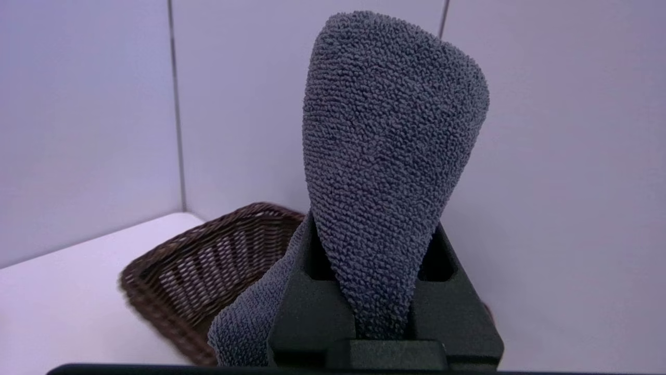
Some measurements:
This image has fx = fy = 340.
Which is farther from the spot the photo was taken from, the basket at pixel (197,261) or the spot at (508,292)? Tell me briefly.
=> That would be the basket at pixel (197,261).
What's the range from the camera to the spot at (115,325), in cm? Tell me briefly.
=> I'd say 36.7 cm.
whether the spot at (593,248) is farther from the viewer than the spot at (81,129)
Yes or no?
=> No
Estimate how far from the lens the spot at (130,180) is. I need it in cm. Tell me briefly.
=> Around 49.8 cm.
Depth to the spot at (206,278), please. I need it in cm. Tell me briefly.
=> It's 37.0 cm away.
